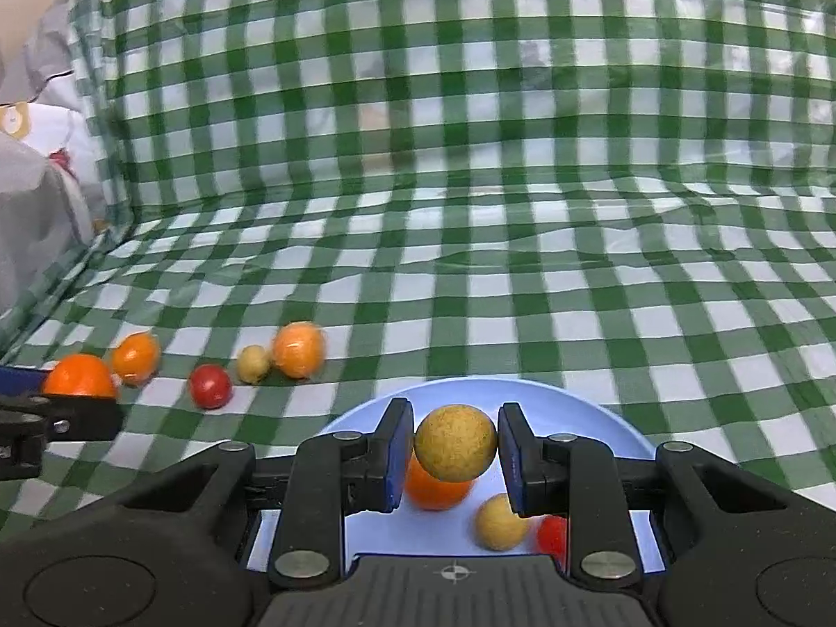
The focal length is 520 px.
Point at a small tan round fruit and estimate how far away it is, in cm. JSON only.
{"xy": [454, 438], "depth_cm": 12.3}
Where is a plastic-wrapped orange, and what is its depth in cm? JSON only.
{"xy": [300, 341], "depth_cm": 34.7}
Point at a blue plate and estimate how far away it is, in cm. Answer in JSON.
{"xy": [408, 530], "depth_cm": 24.5}
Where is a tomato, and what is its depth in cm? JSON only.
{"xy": [211, 388], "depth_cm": 32.7}
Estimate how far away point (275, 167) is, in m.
0.583
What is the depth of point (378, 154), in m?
0.580
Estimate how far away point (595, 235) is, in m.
0.469
